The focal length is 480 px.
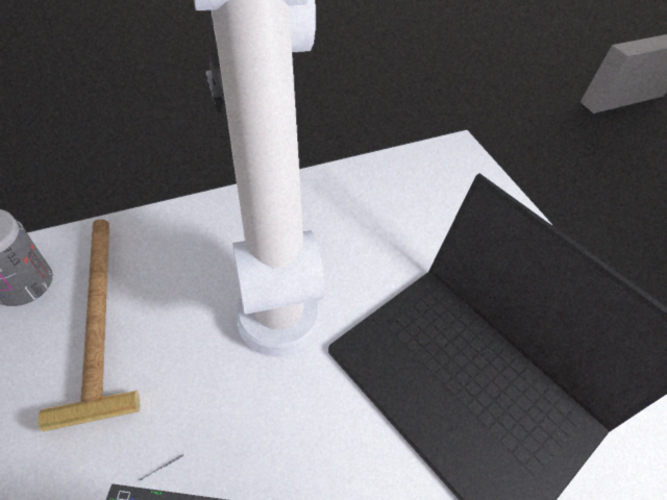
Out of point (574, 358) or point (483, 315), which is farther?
point (483, 315)

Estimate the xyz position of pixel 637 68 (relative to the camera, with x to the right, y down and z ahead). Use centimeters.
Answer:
(133.2, -79.8, 209.2)

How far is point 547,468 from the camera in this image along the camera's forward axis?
59.3 cm

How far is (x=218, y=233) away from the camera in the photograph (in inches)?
31.40

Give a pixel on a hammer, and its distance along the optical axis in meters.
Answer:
(93, 352), 0.627 meters

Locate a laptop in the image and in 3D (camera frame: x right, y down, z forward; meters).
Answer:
[509, 353], at (0.252, 0.149, 0.686)

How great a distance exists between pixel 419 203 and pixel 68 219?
129.0 centimetres

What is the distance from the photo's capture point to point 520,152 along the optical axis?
6.608ft

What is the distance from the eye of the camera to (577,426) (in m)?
0.627

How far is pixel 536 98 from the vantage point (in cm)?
227.3

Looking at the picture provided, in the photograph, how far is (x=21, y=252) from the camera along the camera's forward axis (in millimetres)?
633

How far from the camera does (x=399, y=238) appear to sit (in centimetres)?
82.1

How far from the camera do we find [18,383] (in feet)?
2.035

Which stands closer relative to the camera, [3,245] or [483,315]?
[3,245]

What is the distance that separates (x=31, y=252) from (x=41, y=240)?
122 mm

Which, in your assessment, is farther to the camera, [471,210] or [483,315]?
[483,315]

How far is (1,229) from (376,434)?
1.805ft

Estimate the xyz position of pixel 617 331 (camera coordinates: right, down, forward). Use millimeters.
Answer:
(334, 96, 562)

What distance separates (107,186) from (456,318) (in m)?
1.453
